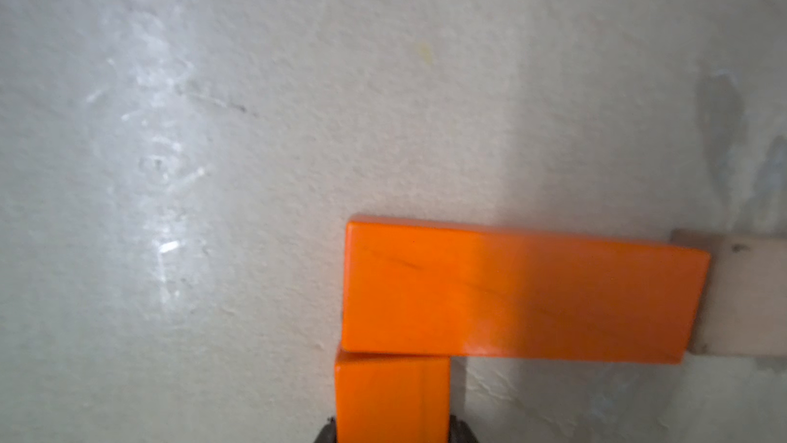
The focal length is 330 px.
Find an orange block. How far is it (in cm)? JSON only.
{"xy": [447, 290], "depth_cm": 7.7}
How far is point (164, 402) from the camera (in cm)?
9.1
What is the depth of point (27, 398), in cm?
8.7
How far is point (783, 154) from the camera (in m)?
0.092
